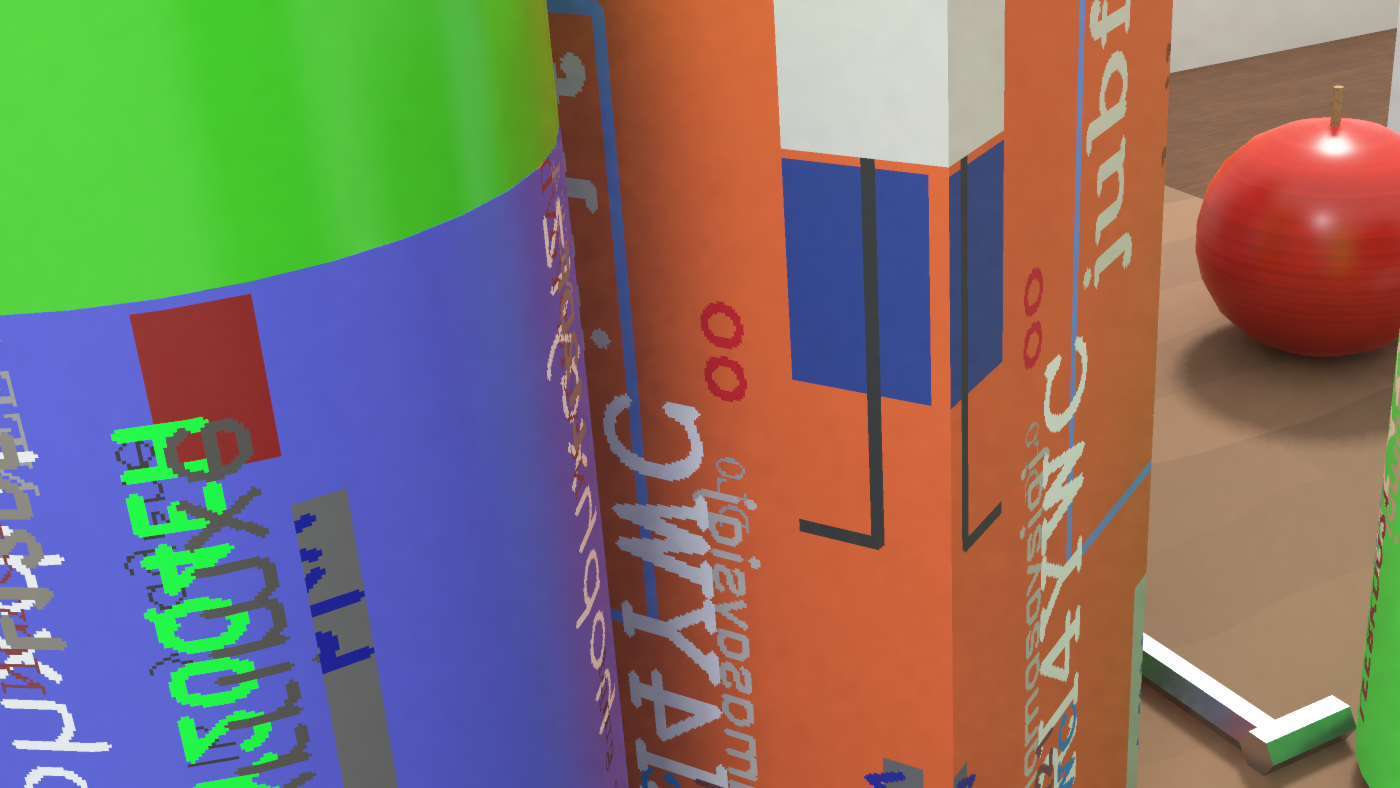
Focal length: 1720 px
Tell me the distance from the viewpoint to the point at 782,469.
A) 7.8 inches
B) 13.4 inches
A) 7.8 inches
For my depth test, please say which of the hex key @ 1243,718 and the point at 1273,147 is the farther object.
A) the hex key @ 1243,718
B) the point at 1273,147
B) the point at 1273,147
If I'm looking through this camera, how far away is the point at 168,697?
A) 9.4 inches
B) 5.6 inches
B) 5.6 inches
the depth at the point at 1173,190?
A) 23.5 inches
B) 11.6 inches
A) 23.5 inches
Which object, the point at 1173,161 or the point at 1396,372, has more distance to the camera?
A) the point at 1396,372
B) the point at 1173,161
B) the point at 1173,161
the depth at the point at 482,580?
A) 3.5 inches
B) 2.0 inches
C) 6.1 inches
C) 6.1 inches
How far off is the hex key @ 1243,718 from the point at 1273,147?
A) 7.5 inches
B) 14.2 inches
A) 7.5 inches
